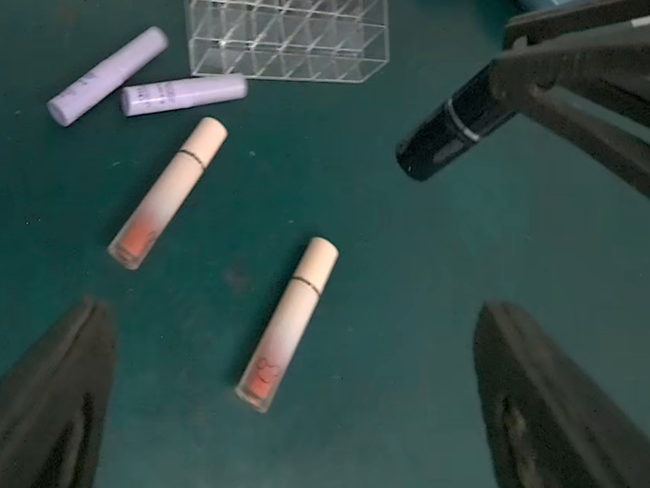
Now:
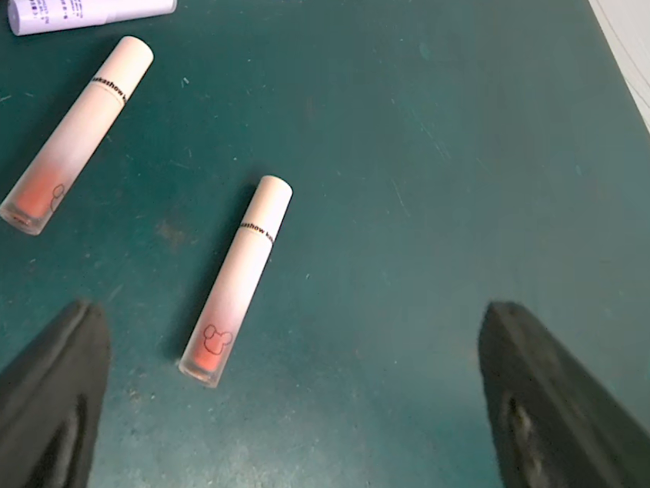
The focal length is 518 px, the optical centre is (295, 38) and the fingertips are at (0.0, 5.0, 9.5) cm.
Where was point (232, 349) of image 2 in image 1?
[280, 382]
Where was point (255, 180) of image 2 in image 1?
[306, 240]
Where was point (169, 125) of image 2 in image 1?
[237, 190]
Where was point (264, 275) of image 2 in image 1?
[311, 323]
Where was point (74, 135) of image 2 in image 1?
[163, 194]
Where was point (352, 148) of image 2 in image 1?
[399, 218]
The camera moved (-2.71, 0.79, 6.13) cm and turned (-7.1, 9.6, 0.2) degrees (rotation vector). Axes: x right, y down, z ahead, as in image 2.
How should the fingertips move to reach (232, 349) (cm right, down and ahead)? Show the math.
Same point in image 1: (280, 382)
Lens distortion: small, but non-square pixels can throw off triangulation
Depth by eye ~ 24.2 cm
Right of the camera ~ -2.9 cm
Down from the camera ~ 13.6 cm
Offset = (right, down, depth) - fingertips = (-2.9, 13.6, 24.2) - (0.0, 5.0, 9.5) = (-2.9, 8.6, 14.7) cm
Between the fingers? no
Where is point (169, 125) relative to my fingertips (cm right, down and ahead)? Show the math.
Same point in image 1: (237, 190)
Lens distortion: small
Corrected for the turn = (237, 190) rotated by (7.1, -9.6, -0.2) degrees = (150, 126)
Parallax in x = 150 - 169 = -19 px
Pixels from centre = 150 - 295 = -145 px
Depth = (focal length * move right - pixels from centre * move ahead) / parallax = (518 * (-2.71) - (-145) * 6.13) / (-19) = (-1403.78 - (-888.85)) / (-19) = -514.93 / (-19) = 27.1 cm
Right of the camera ~ -6.5 cm
Down from the camera ~ 4.2 cm
Offset = (right, down, depth) - fingertips = (-6.5, 4.2, 27.1) - (0.0, 5.0, 9.5) = (-6.5, -0.8, 17.6) cm
Between the fingers? no
